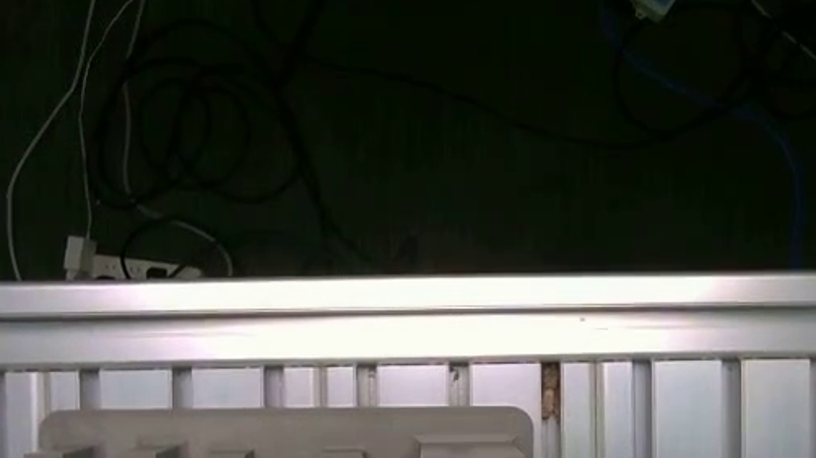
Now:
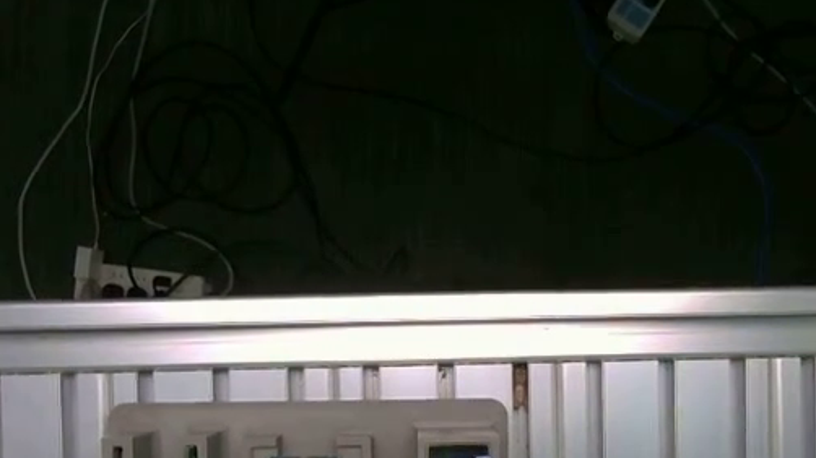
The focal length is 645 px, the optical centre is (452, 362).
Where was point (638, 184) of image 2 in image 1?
[660, 171]
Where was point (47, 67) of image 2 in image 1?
[38, 47]
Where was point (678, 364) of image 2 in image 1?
[746, 365]
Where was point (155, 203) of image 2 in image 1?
[150, 191]
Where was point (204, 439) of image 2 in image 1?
[153, 456]
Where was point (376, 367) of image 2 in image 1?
[373, 367]
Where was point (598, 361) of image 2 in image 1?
[648, 360]
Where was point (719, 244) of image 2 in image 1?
[747, 236]
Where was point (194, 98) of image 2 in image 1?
[191, 80]
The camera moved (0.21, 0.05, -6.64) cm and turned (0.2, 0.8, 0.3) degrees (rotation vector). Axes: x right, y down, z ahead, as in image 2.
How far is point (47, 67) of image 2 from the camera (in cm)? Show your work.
Same point in image 1: (38, 47)
Lens distortion: small
Without the rotation = (38, 47) rotated by (-0.2, -0.8, -0.3) degrees = (24, 49)
Shift in x = 24 − 47 = -23 px
Pixels from centre = 24 − 452 = -428 px
Depth = (focal length × move right − pixels from centre × move ahead) / shift = (645 × 0.21 − (-428) × (-6.64)) / (-23) = (135.45 − 2841.92) / (-23) = -2706.47 / (-23) = 117.7 cm
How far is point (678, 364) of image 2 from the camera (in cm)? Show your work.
Same point in image 1: (746, 365)
Lens distortion: small
Without the rotation = (746, 365) rotated by (-0.2, -0.8, -0.3) degrees = (735, 366)
Shift in x = 735 − 678 = 57 px
Pixels from centre = 735 − 452 = 283 px
Depth = (focal length × move right − pixels from centre × move ahead) / shift = (645 × 0.21 − 283 × (-6.64)) / 57 = (135.45 − (-1879.12)) / 57 = 2014.57 / 57 = 35.3 cm
